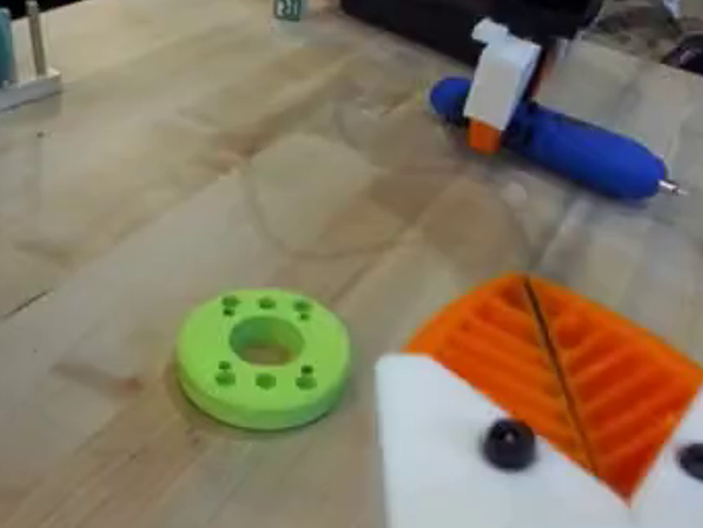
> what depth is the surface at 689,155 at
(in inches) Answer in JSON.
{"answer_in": 27.4}
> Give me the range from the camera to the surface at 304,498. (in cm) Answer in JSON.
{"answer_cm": 33.4}
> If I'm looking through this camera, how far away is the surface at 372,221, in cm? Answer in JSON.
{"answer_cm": 52.5}
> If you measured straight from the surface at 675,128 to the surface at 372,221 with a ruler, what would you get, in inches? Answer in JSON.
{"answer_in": 15.2}
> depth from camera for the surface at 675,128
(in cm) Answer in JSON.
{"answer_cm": 74.1}
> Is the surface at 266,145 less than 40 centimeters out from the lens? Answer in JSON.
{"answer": false}
